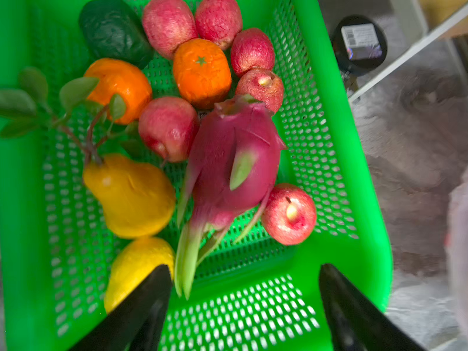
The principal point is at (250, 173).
Prompt: Compute the offset of the lemon from the fingertips (where they meet when closed) in the camera frame, x forward, y left, z up, in m.
Response: 0.078, 0.095, -0.031

Prompt: so where's the red apple relative to the camera? x, y, z please, in m, axes x forward, y left, z up.
Response: 0.193, -0.043, -0.044

Prompt: Please report the offset of the yellow pear from the fingertips as a signed x, y, z triple in m along the camera axes x forward, y left, z up.
Response: 0.067, 0.093, 0.028

